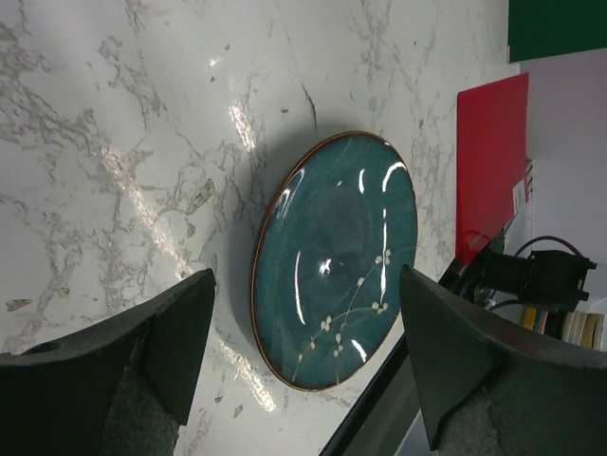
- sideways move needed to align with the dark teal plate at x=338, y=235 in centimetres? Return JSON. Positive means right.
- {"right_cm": 3}
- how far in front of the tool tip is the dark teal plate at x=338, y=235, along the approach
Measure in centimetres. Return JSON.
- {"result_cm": 12}
